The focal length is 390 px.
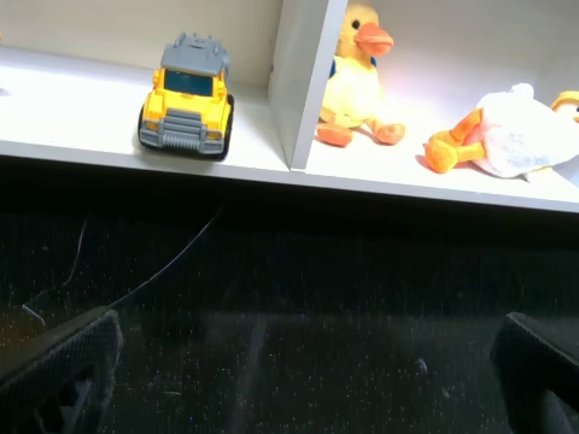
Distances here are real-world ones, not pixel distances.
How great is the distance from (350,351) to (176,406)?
0.414 ft

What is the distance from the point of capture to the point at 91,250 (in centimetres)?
31.1

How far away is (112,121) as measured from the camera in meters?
0.308

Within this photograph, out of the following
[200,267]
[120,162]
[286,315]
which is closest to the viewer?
[120,162]

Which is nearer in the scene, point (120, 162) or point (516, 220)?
point (120, 162)

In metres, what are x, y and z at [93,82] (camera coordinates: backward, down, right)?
(-0.365, -0.127, -0.185)

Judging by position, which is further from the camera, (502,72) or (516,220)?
(516,220)

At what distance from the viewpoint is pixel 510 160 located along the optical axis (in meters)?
0.356

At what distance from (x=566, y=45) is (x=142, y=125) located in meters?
0.452

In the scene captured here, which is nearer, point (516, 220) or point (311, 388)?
point (311, 388)

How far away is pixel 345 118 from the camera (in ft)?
1.194

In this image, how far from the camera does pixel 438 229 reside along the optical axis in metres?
0.451

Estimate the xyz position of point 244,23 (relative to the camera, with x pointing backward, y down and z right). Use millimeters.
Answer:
(-418, -208, -49)

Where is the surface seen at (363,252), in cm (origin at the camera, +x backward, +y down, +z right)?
(-38.7, 3.5, 7.3)

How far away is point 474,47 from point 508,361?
0.422m

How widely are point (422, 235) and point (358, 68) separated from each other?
19.4cm

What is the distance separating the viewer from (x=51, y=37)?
39.7cm

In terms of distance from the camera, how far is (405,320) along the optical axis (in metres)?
0.324

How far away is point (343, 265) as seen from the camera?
36.3 cm

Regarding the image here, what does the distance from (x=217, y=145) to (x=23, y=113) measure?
0.155m

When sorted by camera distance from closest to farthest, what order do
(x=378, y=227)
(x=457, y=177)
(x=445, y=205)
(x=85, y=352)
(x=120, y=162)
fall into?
(x=85, y=352), (x=120, y=162), (x=457, y=177), (x=378, y=227), (x=445, y=205)

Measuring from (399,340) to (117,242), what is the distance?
242mm

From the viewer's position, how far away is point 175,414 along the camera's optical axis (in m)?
0.222
